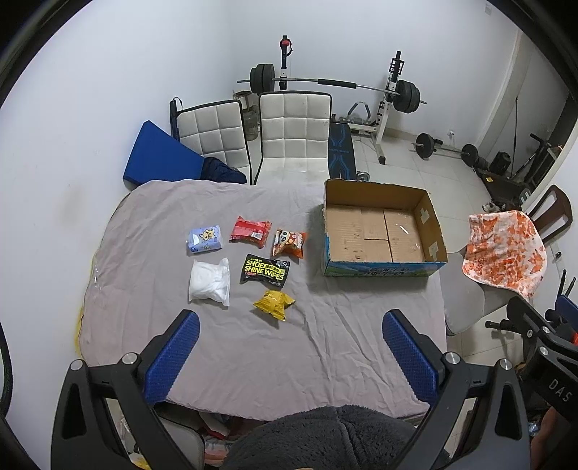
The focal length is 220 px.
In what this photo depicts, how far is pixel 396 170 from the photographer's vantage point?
1917 mm

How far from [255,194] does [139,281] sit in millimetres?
479

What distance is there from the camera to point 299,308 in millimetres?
545

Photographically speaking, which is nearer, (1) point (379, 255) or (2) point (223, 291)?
(2) point (223, 291)

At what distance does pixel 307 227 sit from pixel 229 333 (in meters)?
0.374

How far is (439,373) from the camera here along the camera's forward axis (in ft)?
0.200

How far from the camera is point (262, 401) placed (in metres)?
0.428

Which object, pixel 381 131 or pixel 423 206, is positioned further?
pixel 381 131

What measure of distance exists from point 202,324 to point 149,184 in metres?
0.614

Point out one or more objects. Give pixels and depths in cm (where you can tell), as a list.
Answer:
- yellow packet [273, 304]: 51.0 cm
- barbell rack [336, 83]: 152.3 cm
- orange snack bag [289, 243]: 59.2 cm
- orange-patterned cloth [505, 249]
- blue tissue pack [205, 237]: 62.8 cm
- red pack [250, 231]: 64.2 cm

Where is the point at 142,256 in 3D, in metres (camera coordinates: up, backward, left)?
(-0.037, -0.607, 0.481)

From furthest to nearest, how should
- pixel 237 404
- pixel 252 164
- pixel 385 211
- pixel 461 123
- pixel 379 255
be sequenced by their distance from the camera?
pixel 461 123
pixel 252 164
pixel 385 211
pixel 379 255
pixel 237 404

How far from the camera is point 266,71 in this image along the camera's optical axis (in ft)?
4.712

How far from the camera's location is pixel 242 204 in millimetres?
713

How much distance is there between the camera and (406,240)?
637 millimetres

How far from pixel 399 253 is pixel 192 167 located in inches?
41.40

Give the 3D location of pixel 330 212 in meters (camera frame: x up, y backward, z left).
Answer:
(0.106, -0.690, -0.126)

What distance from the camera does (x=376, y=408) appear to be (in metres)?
0.407
